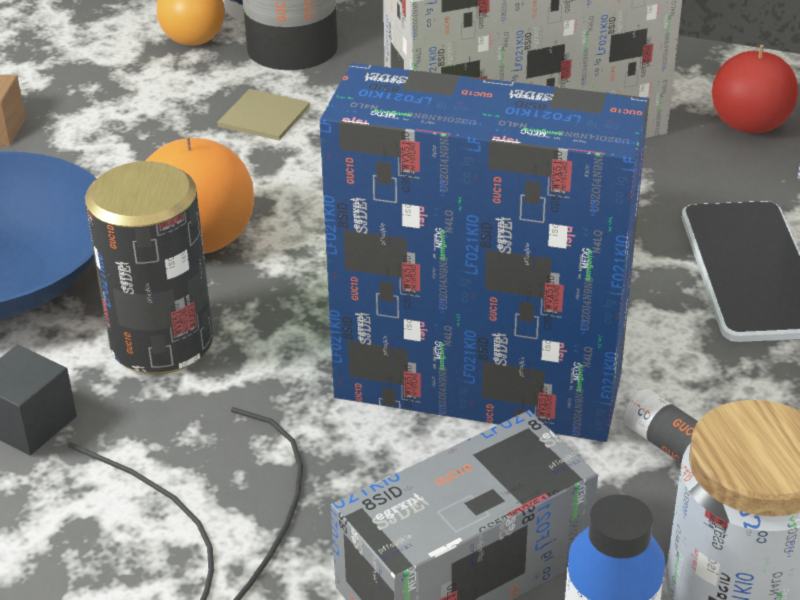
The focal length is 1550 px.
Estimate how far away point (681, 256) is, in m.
1.064
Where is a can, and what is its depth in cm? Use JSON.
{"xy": [150, 266], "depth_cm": 91.7}
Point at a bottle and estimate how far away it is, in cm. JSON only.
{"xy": [616, 554], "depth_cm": 74.0}
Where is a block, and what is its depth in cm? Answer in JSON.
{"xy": [33, 399], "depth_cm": 90.2}
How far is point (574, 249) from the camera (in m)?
0.840
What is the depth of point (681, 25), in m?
1.517
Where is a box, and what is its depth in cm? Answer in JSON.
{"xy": [466, 520], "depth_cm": 78.4}
